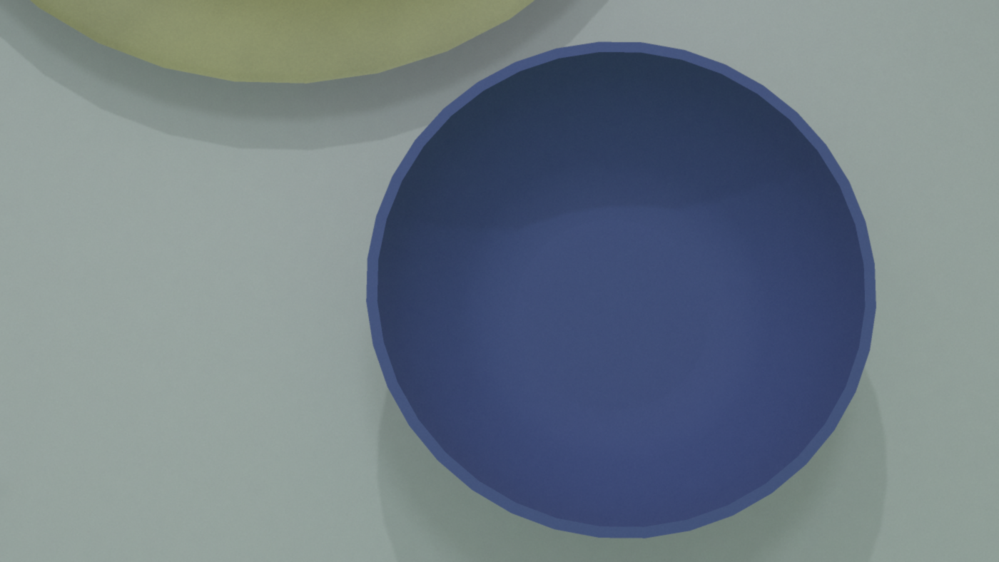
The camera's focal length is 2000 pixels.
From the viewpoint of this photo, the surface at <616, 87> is 0.567 meters away.
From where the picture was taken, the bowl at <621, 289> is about 0.580 meters away.
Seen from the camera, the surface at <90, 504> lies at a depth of 0.569 meters.
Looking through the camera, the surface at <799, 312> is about 0.564 meters away.
